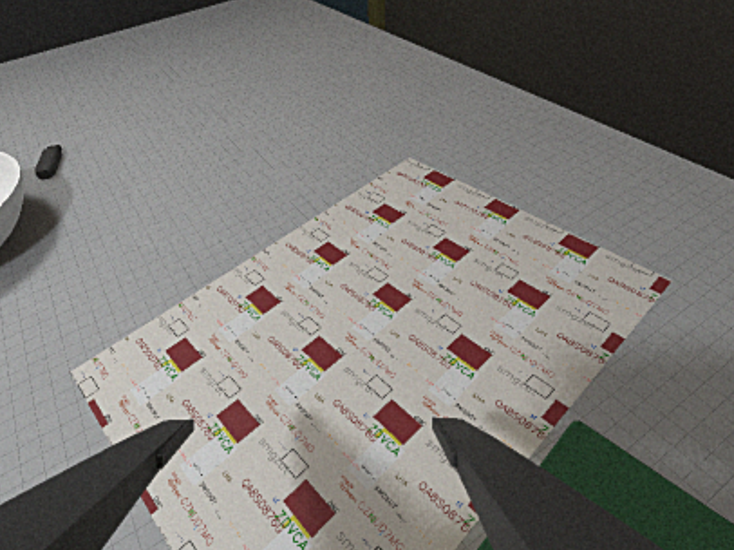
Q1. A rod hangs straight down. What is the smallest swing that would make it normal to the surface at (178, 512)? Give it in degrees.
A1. 0°.

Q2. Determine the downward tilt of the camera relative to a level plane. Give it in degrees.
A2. 47°.

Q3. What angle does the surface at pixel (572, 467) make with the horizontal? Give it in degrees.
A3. 0°.

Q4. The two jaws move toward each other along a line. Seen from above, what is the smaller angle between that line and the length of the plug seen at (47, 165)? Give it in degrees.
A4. 77°.

